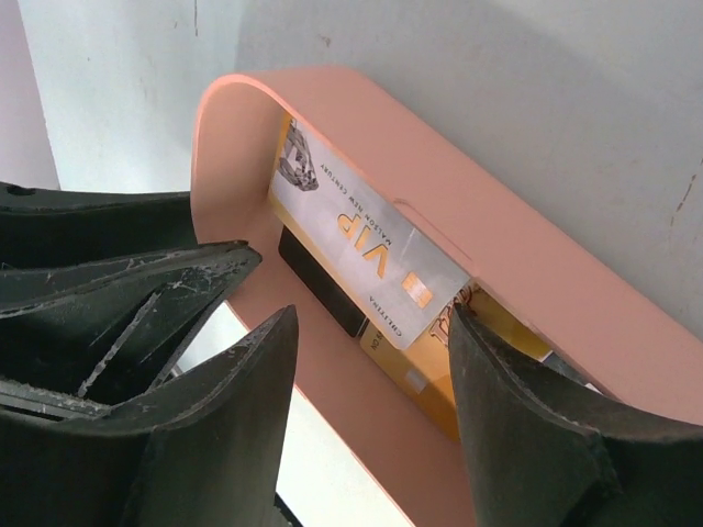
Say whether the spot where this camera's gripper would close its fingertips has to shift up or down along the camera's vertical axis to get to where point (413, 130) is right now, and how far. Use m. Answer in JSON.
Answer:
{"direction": "up", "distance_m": 0.053}

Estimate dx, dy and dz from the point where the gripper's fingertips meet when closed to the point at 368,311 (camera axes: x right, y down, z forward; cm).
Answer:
(0.0, 0.1, 2.6)

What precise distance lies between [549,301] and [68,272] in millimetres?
147

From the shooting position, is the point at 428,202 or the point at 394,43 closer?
the point at 428,202

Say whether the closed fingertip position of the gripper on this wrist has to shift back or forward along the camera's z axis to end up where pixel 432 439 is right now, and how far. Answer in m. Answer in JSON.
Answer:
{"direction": "forward", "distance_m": 0.026}

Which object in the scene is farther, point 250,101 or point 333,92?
point 250,101

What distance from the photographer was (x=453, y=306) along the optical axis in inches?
5.59

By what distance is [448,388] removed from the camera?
0.16 meters

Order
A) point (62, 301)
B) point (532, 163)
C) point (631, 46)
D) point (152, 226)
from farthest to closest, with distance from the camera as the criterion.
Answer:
1. point (152, 226)
2. point (62, 301)
3. point (532, 163)
4. point (631, 46)

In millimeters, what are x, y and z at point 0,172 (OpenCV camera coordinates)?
(-362, -94, 505)

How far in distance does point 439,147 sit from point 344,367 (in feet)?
0.32

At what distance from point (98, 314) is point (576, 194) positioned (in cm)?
15.5

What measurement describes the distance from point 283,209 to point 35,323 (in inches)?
3.62

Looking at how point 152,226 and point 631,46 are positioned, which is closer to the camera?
point 631,46

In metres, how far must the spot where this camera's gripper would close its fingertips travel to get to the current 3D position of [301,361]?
0.05

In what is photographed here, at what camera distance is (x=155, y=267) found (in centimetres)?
16.7

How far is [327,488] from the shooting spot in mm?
302

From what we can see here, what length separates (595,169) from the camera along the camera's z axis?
4.50 inches

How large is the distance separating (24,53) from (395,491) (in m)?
0.51

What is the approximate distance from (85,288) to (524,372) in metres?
0.14

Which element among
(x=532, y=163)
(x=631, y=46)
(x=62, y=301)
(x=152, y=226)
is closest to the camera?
(x=631, y=46)

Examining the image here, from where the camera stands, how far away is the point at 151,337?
0.599ft

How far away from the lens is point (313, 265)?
19.3 cm

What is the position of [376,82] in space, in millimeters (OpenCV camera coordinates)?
(8, -59, 154)

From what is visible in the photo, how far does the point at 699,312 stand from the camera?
0.11 metres

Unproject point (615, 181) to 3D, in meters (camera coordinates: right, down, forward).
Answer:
(0.065, -0.020, 0.112)

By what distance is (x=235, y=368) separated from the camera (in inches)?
3.79
